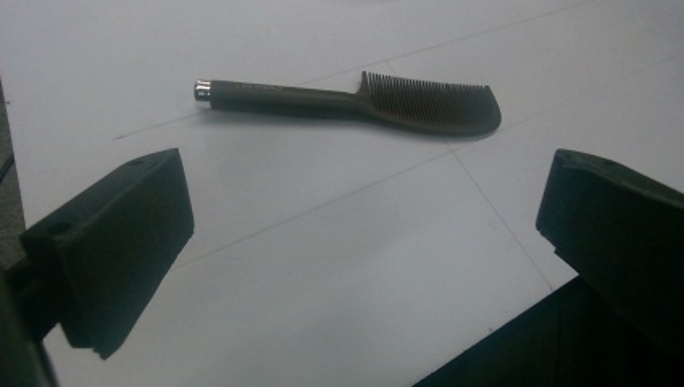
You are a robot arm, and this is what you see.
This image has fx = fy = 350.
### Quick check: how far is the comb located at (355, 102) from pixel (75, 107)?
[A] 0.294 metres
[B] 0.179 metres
B

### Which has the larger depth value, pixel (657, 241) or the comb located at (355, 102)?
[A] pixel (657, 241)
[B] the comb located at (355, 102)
B

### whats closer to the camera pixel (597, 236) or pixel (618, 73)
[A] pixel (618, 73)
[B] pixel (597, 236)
B

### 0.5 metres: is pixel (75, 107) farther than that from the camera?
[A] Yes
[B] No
B

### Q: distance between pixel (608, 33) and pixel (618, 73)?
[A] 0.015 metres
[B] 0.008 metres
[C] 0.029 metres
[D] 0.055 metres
D

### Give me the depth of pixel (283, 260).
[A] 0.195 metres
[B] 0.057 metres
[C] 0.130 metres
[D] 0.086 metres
A

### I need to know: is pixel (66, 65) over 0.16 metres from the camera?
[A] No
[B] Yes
B

